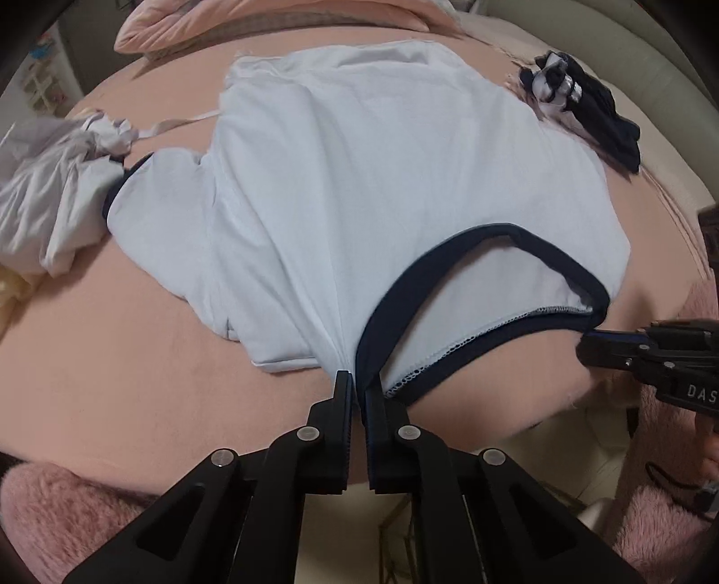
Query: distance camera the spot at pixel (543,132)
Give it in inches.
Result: 10.2
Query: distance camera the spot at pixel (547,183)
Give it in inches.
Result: 8.5
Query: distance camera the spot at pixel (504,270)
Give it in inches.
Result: 6.7
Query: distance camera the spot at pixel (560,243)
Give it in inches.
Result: 7.4
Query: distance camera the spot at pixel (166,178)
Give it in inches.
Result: 7.3
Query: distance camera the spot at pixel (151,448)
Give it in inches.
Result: 4.5
